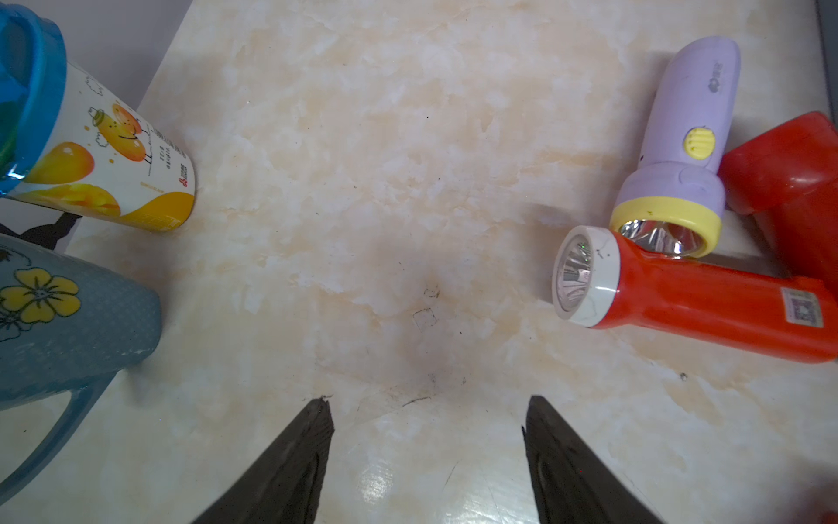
tool tip to the blue flowered mug along axis - 5.5cm.
remaining stroke from the jaw tips to the red flashlight @ (618, 284) - 4.5cm.
pre-approach TCP alignment for the red flashlight @ (618, 284) - 8.5cm to the right and 1.9cm up.
the blue flowered mug left or right of hand - Left.
